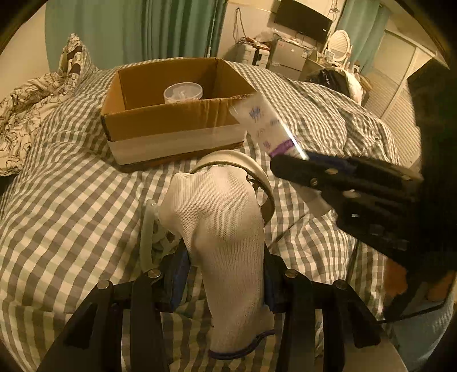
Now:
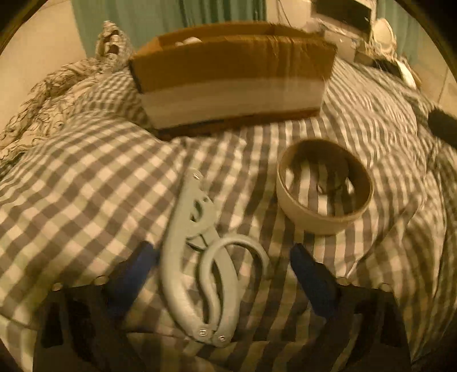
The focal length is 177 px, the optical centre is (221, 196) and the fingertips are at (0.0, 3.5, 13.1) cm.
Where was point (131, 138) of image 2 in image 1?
[106, 177]
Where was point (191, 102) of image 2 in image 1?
[145, 148]
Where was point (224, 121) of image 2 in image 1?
[168, 157]
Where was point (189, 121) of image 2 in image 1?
[143, 159]
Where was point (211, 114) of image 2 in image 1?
[159, 154]
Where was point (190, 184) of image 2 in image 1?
[149, 210]
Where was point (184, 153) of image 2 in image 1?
[142, 186]
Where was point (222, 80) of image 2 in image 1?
[167, 132]
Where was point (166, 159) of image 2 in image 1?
[131, 192]
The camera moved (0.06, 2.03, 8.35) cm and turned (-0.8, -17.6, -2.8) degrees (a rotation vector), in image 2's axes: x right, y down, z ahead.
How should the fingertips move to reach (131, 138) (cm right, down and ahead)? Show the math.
In image 1: (106, 177)
Lens distortion: too large to triangulate
Depth ~ 14.0 cm
Right of the camera ~ -8.2 cm
Down from the camera ~ -5.2 cm
Offset = (right, down, depth) - fingertips = (-8.2, -5.2, 14.0) - (0.0, 3.5, 13.1) = (-8.2, -8.7, 0.9) cm
Would the fingertips close on that exact spot? no
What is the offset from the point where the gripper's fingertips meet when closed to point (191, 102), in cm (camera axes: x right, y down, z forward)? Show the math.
In image 1: (145, 148)
Lens distortion: too large to triangulate
Depth ~ 15.6 cm
Right of the camera ~ -2.9 cm
Down from the camera ~ -9.3 cm
Offset = (right, down, depth) - fingertips = (-2.9, -9.3, 15.6) - (0.0, 3.5, 13.1) = (-2.9, -12.8, 2.5) cm
Would the fingertips close on that exact spot? no
